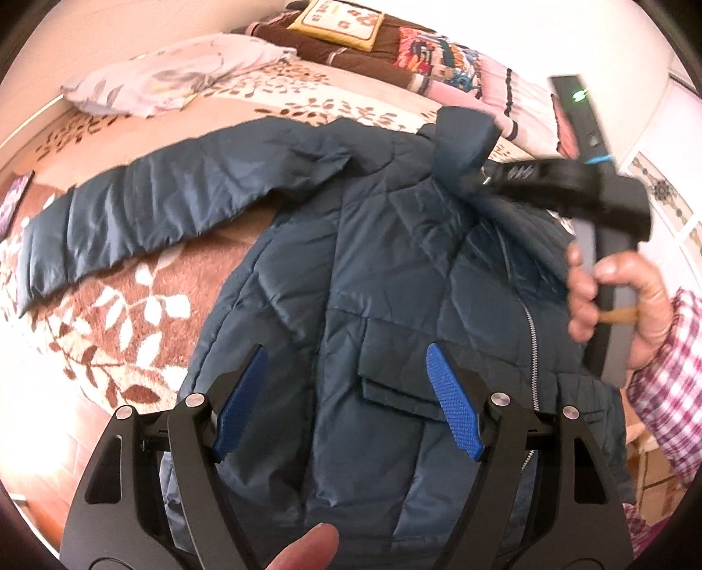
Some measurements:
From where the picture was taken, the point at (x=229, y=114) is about 34.7 centimeters away.
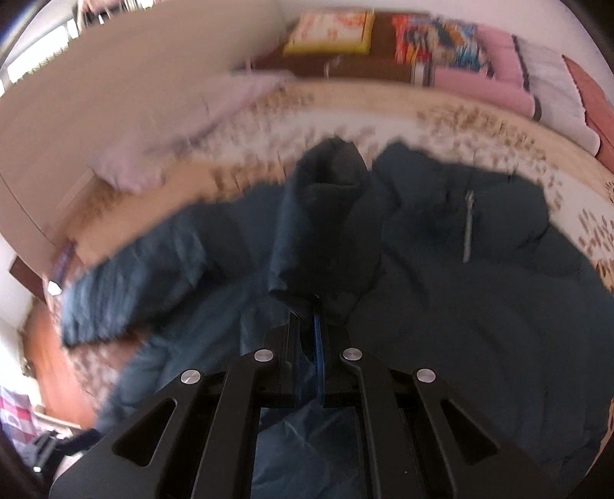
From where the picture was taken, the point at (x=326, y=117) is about 48.3 centimeters away.
